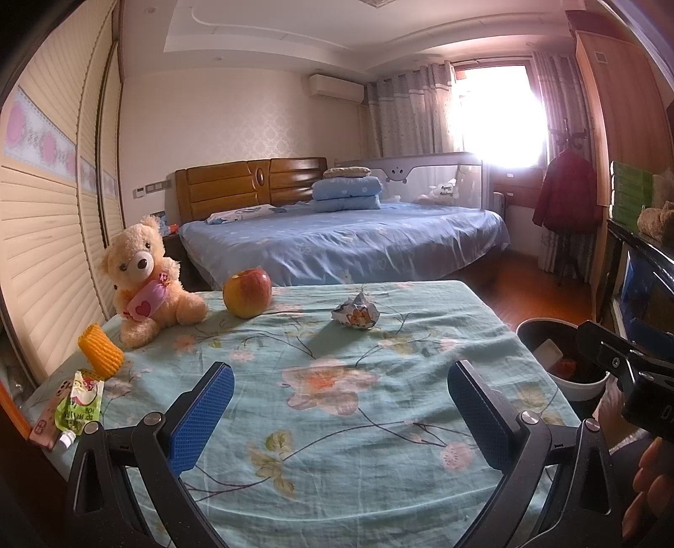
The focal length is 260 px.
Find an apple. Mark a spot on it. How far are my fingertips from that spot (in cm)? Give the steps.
Where the fingertips would meet: at (340, 356), depth ≈ 13.1 cm
Apple: at (247, 292), depth ≈ 41.3 cm
Forward = object depth − fingertip depth = 41.3 − 13.1 = 28.2 cm
Right of the fingertips ≈ -15.7 cm
Down from the fingertips ≈ -3.0 cm
Straight-line distance = √(forward² + right² + down²) = √(28.2² + (-15.7)² + (-3.0)²) = 32.4 cm
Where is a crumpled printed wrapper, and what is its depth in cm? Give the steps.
Position in the image: (356, 313)
Opposite edges: (342, 325), (374, 303)
Apparent size = √((374 − 342)² + (325 − 303)²) = 39 px
Physical size ≈ 5.7 cm
Distance = focal length × physical size ÷ apparent size = 260 × 5.7 ÷ 39 = 38.0 cm
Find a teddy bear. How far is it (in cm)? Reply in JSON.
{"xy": [145, 287], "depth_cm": 34.7}
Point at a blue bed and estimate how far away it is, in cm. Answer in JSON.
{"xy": [346, 240], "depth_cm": 75.4}
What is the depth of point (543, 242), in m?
1.806
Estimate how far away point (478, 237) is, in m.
1.246
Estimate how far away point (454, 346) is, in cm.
31.4
